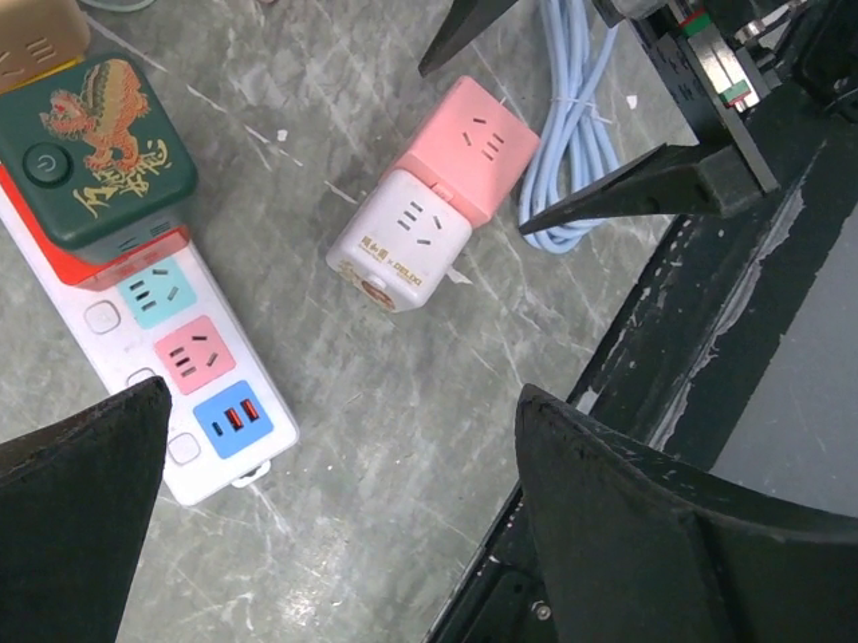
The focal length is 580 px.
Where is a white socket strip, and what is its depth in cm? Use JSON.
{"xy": [117, 344], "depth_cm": 31.1}
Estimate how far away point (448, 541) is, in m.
0.386
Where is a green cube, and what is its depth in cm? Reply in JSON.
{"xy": [81, 134], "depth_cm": 19.6}
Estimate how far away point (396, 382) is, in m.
0.375
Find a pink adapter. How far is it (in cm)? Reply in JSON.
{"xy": [468, 154], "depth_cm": 31.2}
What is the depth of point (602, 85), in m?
0.396
